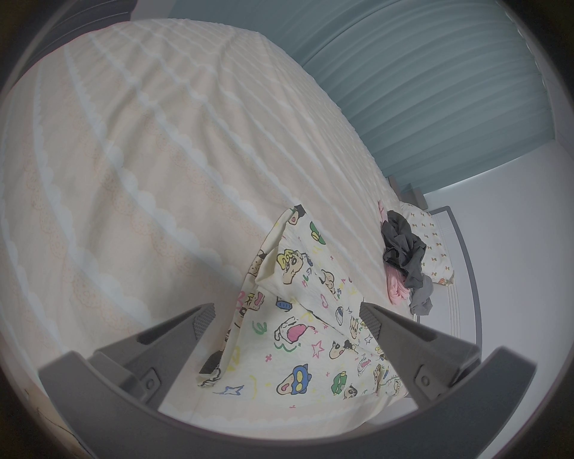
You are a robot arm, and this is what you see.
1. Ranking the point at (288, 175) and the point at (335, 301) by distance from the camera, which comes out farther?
the point at (288, 175)
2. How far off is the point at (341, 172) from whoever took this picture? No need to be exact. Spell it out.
forty-three centimetres
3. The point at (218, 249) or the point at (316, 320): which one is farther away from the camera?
the point at (316, 320)
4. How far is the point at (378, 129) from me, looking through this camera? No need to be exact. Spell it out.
one hundred six centimetres
